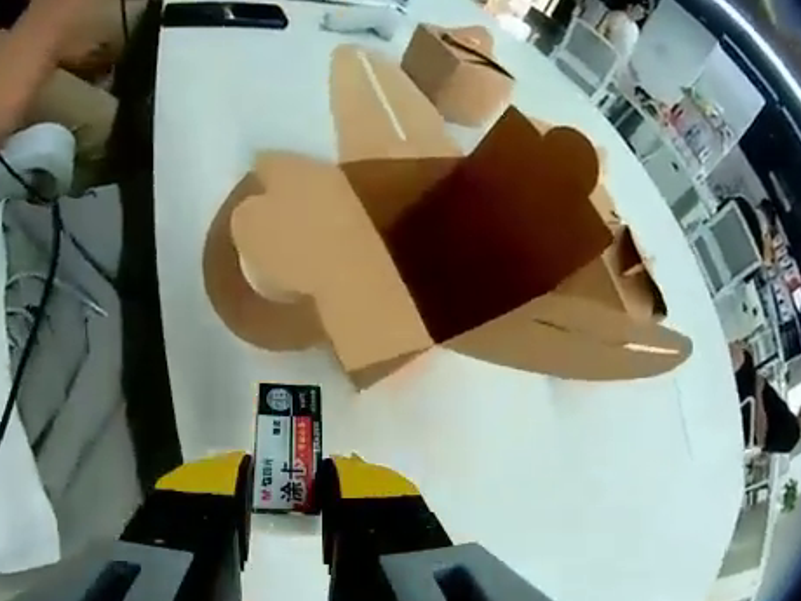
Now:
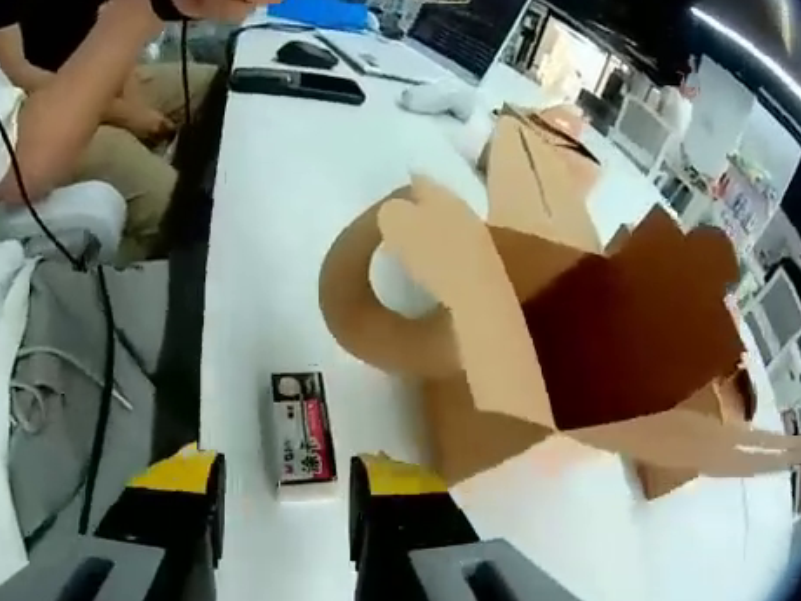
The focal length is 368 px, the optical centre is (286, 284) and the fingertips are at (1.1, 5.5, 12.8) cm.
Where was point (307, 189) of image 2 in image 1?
[232, 111]
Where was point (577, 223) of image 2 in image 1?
[433, 139]
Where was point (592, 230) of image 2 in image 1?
[450, 142]
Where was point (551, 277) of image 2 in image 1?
[416, 193]
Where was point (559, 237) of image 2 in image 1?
[417, 154]
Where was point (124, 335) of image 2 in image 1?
[87, 252]
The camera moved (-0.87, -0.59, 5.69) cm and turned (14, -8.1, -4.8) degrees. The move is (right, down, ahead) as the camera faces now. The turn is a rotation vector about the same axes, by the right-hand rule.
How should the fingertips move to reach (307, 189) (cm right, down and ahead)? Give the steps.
In image 1: (232, 111)
Lens distortion: too large to triangulate
Depth: about 27.9 cm
Right of the camera: about 1.6 cm
Down from the camera: about -7.4 cm
Offset = (right, down, depth) - fingertips = (1.6, -7.4, 27.9) - (1.1, 5.5, 12.8) = (0.5, -12.9, 15.1) cm
Between the fingers? no
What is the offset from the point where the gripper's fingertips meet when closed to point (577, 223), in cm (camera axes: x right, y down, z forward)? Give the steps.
In image 1: (433, 139)
Lens distortion: too large to triangulate
Depth: about 15.0 cm
Right of the camera: about 15.6 cm
Down from the camera: about -3.3 cm
Offset = (right, down, depth) - fingertips = (15.6, -3.3, 15.0) - (1.1, 5.5, 12.8) = (14.5, -8.8, 2.2) cm
Between the fingers? no
